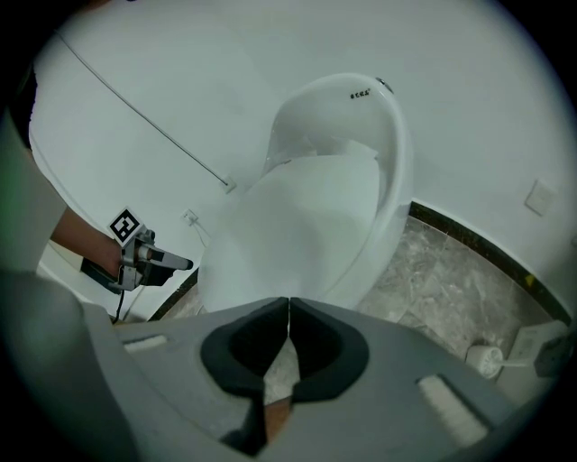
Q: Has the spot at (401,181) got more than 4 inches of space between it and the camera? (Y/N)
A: Y
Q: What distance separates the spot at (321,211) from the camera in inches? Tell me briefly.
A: From the lens, the spot at (321,211) is about 8.6 inches away.
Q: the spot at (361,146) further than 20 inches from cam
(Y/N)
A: N
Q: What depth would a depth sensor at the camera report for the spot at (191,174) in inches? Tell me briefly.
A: Looking through the camera, the spot at (191,174) is about 27.6 inches away.
